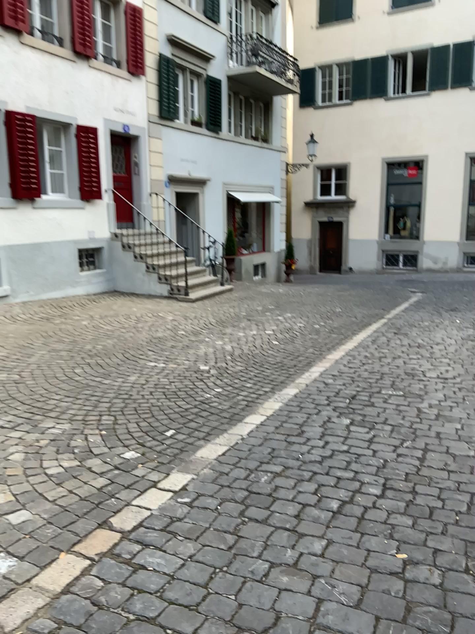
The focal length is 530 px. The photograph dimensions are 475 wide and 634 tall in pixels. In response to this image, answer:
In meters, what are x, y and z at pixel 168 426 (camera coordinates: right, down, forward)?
(-0.48, 0.75, 3.59)

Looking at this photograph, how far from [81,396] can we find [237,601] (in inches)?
103

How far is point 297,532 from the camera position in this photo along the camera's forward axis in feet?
7.55

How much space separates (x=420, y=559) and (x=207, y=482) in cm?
112

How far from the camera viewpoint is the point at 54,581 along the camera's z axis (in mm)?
1985

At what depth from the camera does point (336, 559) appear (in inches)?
83.0

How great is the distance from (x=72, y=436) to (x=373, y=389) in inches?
98.1

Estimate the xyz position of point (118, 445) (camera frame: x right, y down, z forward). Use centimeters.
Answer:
(-73, 80, 322)

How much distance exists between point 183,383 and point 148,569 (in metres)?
2.56

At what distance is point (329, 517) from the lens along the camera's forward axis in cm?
242

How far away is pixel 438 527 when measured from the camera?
2342 millimetres

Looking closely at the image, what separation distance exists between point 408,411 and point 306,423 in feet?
2.66

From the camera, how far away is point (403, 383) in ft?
15.1

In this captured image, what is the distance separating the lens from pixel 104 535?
90.0 inches

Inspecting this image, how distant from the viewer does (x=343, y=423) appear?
144 inches

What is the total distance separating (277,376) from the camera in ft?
16.1

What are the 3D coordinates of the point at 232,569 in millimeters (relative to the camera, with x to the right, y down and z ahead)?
(-23, 991, 2053)
